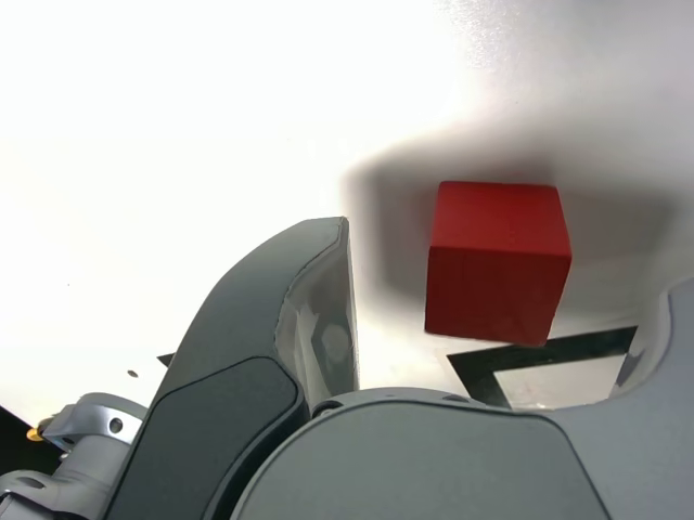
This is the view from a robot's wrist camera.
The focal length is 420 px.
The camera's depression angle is 48°.
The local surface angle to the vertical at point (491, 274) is 86°.
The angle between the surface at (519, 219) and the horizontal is 88°.
